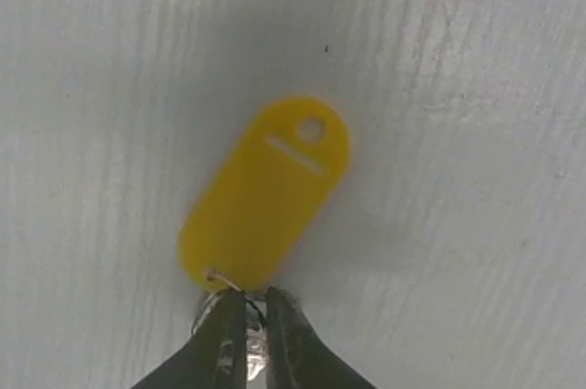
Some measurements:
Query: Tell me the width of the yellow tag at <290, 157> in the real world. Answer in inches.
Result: Close to 0.9in.
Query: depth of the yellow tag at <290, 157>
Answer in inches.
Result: Looks like 5.6in.
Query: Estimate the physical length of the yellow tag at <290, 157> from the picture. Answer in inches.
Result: Best guess, 2.0in.
